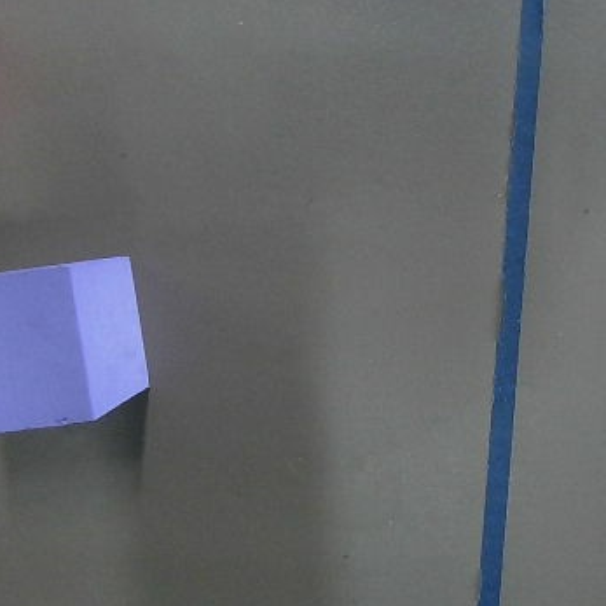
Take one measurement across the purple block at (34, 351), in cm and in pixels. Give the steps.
Real span: about 6.0 cm
Opposite edges: (23, 270), (45, 429)
Span in the image = sqrt((45 - 23)^2 + (429 - 270)^2) = 161 px
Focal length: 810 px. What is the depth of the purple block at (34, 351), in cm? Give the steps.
Depth = focal length * real span / span in the image = 810 * 6.0 / 161 = 30.2 cm
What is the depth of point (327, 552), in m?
0.370
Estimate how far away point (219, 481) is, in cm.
36.8
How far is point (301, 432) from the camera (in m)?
0.365
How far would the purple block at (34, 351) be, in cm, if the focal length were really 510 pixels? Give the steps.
Depth = focal length * real span / span in the image = 510 * 6.0 / 161 = 19.0 cm
